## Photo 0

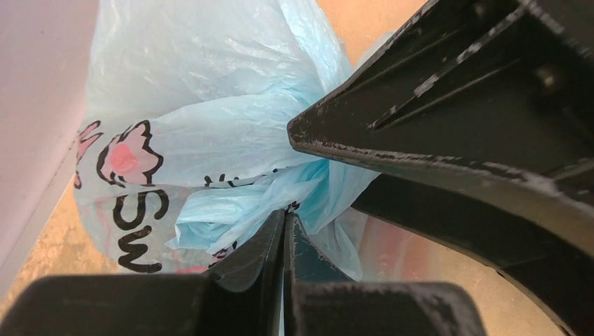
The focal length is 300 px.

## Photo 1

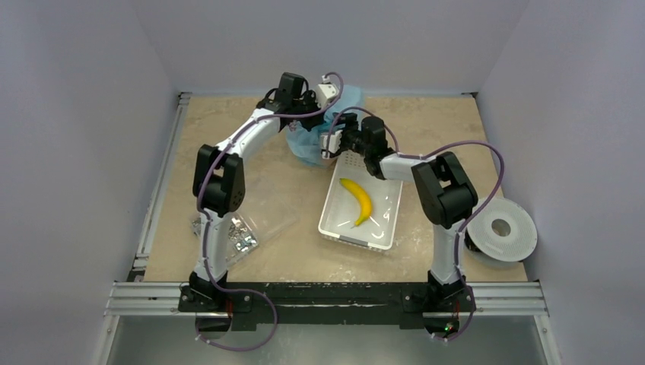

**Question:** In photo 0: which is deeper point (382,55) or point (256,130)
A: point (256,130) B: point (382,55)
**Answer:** A

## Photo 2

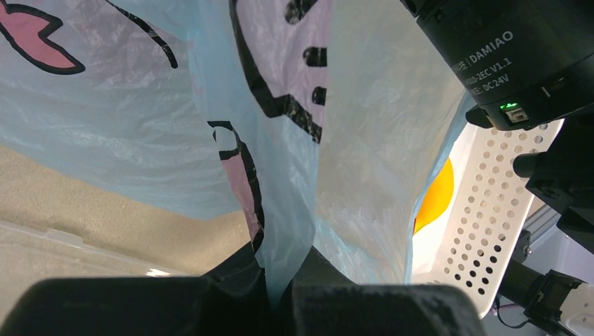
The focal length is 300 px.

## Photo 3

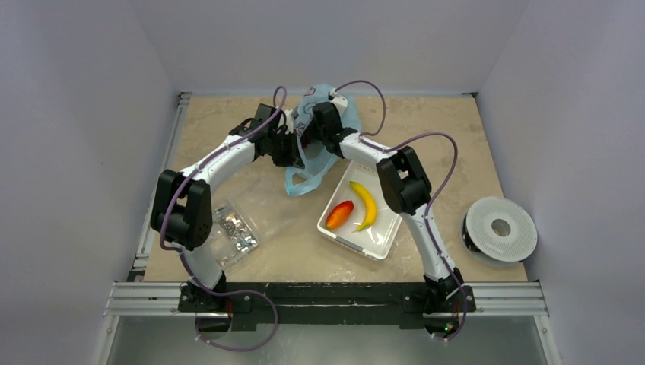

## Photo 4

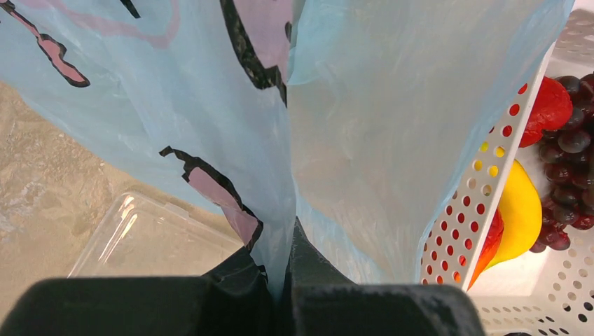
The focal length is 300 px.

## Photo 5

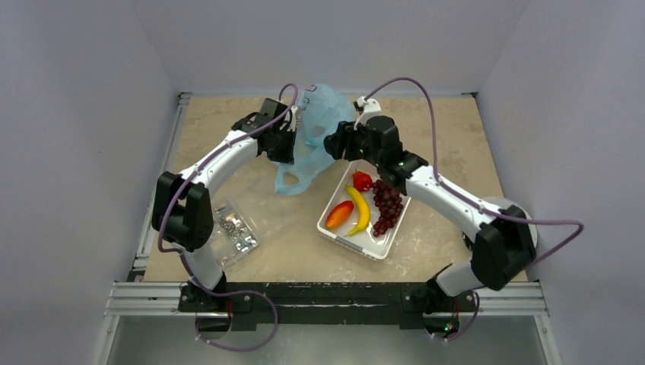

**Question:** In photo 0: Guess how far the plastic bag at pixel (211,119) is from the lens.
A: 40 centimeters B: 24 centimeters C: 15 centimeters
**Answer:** C

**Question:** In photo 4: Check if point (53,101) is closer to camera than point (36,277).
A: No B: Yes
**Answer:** B

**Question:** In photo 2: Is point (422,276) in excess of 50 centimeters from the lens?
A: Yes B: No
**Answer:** B

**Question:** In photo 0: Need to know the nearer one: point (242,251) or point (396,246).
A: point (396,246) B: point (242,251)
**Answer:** B

